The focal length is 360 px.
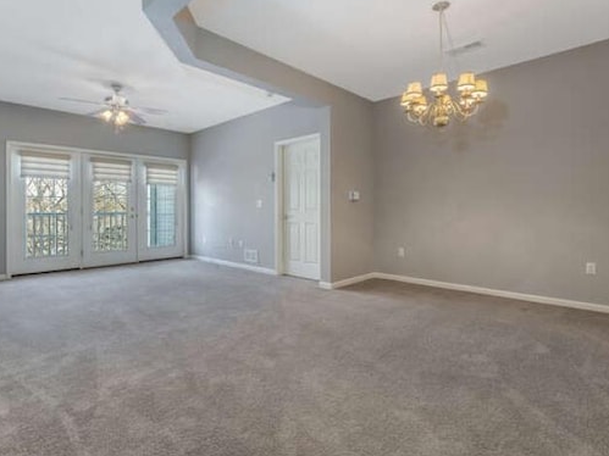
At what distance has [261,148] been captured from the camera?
20.6 feet

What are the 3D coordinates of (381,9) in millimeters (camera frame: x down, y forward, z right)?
(-1914, 3174, 668)

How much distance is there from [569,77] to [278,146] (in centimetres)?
388

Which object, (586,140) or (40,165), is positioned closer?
(586,140)

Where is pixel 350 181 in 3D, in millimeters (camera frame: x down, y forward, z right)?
(-698, 5378, 683)

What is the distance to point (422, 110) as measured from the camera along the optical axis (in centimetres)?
342

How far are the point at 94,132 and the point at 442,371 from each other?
6.82m

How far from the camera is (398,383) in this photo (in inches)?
91.5

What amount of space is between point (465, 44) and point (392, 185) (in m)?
2.21

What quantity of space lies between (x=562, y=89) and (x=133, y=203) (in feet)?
23.0

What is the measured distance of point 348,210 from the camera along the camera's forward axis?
536 cm

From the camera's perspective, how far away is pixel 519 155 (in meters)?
4.40

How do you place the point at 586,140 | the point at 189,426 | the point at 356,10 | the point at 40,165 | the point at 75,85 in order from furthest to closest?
the point at 40,165
the point at 75,85
the point at 586,140
the point at 356,10
the point at 189,426

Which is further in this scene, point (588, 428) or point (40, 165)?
point (40, 165)

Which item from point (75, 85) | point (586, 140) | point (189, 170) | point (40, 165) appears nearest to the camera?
point (586, 140)

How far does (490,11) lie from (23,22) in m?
4.25

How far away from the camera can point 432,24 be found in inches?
136

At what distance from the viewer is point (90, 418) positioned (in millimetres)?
1872

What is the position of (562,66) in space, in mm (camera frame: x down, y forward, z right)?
(-1797, 4087, 2856)

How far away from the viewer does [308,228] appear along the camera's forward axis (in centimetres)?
577

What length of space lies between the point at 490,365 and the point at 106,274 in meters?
5.65

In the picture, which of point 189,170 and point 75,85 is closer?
point 75,85

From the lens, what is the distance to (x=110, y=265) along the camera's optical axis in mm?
6750
